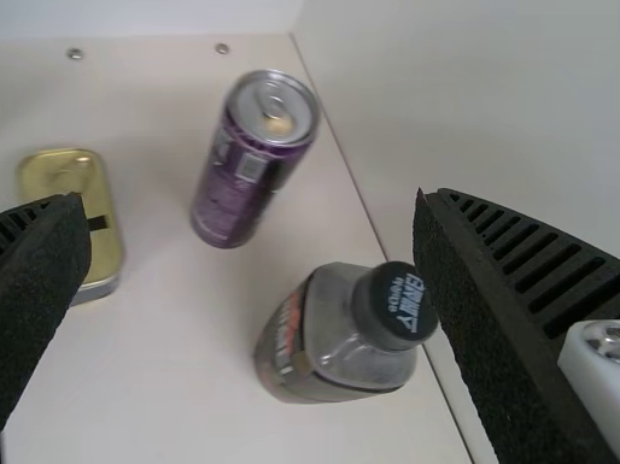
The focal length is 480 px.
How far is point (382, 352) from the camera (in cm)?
22.8
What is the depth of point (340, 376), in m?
0.24
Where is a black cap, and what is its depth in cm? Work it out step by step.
Location: (393, 310)
Edges: (372, 268), (412, 347)
Apparent size = √((412 - 372)² + (347 - 268)²) = 89 px
Physical size ≈ 3.9 cm
Depth = focal length · physical size / apparent size = 480 · 3.9 / 89 = 21.0 cm
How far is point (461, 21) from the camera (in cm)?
32.6
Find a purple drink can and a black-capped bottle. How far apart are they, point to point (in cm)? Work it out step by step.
Purple drink can: at (269, 117), depth ≈ 26.9 cm
Black-capped bottle: at (341, 338), depth ≈ 23.4 cm
Gap in the image plane ≈ 11.9 cm
Depth gap = 26.9 - 23.4 = 3.5 cm
Straight-line distance = √(gap in the image plane² + depth gap²) = √(11.9² + 3.5²) = 12.4 cm
